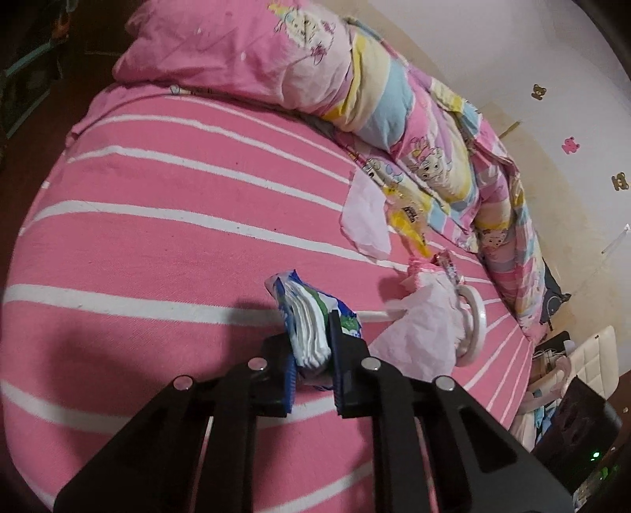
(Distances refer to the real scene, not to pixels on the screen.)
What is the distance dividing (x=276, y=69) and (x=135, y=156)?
219 millimetres

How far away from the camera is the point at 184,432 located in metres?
0.047

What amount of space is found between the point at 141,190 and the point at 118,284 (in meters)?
0.075

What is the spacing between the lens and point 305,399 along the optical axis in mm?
141

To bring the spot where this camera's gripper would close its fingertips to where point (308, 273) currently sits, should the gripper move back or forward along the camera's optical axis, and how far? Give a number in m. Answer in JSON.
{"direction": "forward", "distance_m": 0.069}

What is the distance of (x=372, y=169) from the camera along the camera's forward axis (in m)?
0.407

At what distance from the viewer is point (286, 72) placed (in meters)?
0.260

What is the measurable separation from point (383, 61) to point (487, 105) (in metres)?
2.051

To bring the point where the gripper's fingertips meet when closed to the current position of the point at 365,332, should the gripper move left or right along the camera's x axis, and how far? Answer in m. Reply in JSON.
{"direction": "right", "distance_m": 0.047}

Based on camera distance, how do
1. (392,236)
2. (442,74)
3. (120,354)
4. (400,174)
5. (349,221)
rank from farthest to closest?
(442,74) > (400,174) > (392,236) > (349,221) > (120,354)

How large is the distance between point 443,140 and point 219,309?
528 millimetres

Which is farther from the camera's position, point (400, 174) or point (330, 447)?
point (400, 174)

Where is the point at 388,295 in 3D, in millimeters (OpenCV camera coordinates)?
(82, 41, 255)

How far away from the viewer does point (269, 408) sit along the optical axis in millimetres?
64

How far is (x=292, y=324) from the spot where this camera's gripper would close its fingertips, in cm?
3.8

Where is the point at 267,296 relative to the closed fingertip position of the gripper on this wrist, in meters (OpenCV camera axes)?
(-0.031, -0.008, 0.035)

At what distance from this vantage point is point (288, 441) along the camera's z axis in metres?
0.117

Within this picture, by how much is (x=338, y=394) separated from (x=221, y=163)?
0.211 metres

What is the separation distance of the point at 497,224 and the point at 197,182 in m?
0.739

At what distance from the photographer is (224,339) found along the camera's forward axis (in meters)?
0.131

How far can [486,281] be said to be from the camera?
62.3cm

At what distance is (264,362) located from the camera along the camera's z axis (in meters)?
0.078

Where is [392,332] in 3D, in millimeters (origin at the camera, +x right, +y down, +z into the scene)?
(55, 52, 156)

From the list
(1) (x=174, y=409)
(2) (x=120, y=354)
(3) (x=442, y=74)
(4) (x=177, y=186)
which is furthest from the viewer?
(3) (x=442, y=74)

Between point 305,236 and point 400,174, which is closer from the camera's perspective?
point 305,236

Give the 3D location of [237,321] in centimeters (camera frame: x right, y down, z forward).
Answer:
(-4.7, 4.0, 14.2)

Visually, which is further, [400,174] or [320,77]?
[400,174]
